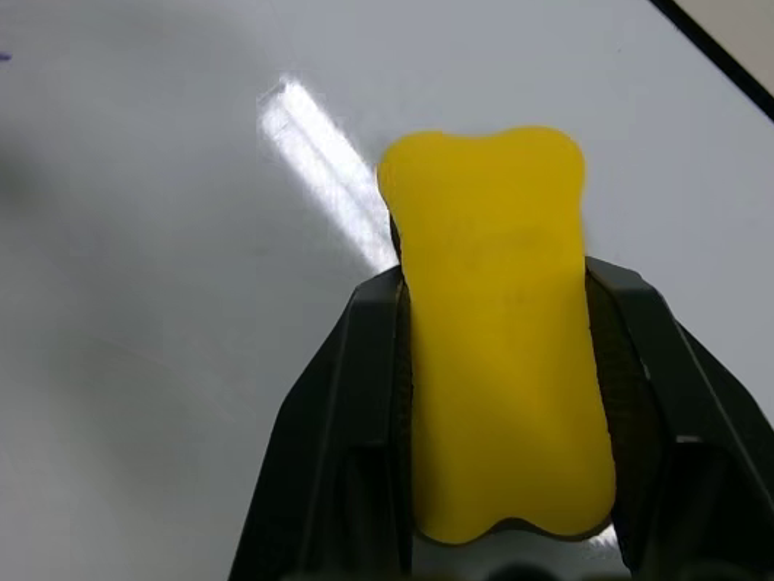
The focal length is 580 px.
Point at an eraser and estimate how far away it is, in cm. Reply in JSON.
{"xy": [499, 322], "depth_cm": 8.5}
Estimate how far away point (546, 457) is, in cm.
7.6
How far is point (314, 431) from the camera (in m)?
0.06
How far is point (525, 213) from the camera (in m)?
0.09
